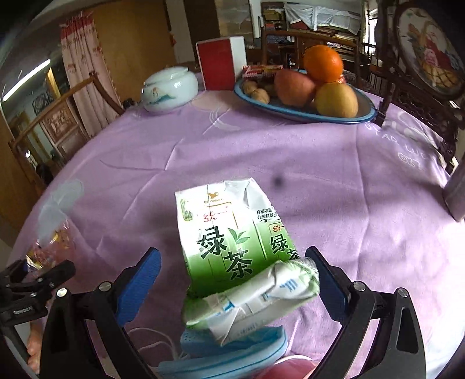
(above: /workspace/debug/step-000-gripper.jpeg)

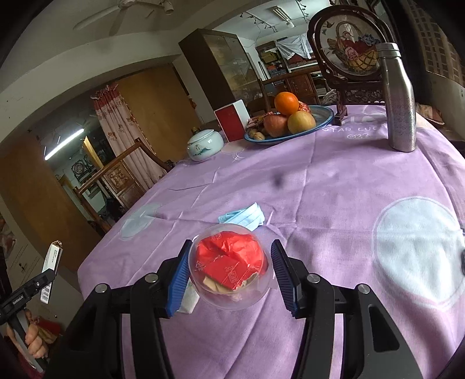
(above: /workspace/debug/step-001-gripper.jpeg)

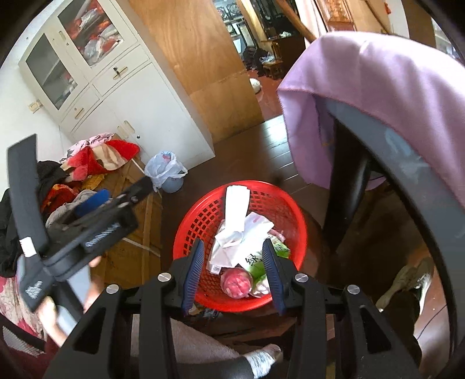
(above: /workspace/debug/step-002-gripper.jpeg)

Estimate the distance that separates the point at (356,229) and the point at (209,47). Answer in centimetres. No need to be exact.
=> 153 cm.
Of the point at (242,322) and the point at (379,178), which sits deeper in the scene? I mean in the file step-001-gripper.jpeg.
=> The point at (379,178).
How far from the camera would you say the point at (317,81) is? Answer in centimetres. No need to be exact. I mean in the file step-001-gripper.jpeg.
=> 309 cm.
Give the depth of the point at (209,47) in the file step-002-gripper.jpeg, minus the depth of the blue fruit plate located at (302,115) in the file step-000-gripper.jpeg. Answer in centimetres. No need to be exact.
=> 76 cm.
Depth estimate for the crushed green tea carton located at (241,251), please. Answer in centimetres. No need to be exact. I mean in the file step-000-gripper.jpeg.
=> 10 cm.
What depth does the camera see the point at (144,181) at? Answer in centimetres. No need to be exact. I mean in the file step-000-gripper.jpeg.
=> 21 cm.
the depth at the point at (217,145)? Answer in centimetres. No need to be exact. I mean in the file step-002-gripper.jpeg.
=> 147 cm.
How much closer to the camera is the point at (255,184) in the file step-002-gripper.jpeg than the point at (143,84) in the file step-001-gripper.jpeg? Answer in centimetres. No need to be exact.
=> 145 cm.
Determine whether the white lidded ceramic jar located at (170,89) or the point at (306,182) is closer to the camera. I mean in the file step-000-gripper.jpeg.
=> The point at (306,182).
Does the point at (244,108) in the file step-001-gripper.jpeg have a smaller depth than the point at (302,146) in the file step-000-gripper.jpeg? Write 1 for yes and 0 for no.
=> 0
